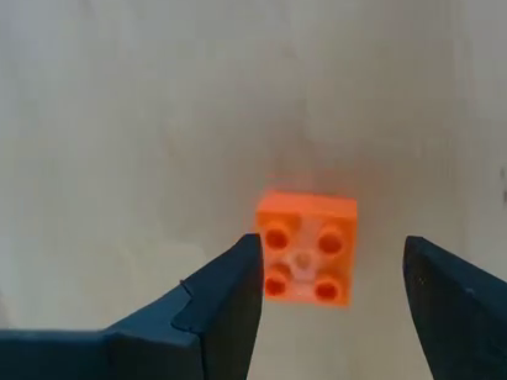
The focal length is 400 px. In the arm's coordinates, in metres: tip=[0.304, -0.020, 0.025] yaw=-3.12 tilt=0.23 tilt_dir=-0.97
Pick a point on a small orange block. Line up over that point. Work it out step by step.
Small orange block: at (307, 223)
Where the gripper would land: (335, 250)
Error right in the picture ≈ -0.009 m
Error up in the picture ≈ 0.007 m
Picture right, in the arm's axes = (cos(yaw), sin(yaw)) = (cos(-3.12), sin(-3.12)) = (-1.000, -0.022)
Picture up, in the arm's axes = (-sin(yaw), cos(yaw)) = (0.022, -1.000)
Move = error right × picture right + error up × picture up = -0.009 × (-1.000, -0.022) + 0.007 × (0.022, -1.000) = (0.009, -0.007) m
Goal = tip + move = (0.304, -0.020) + (0.009, -0.007) = (0.313, -0.027) m
Length of the move = √(0.009² + (-0.007)²) = 0.011 m
Already lined up (within 0.02 m)? 0.011 < 0.02, so yes
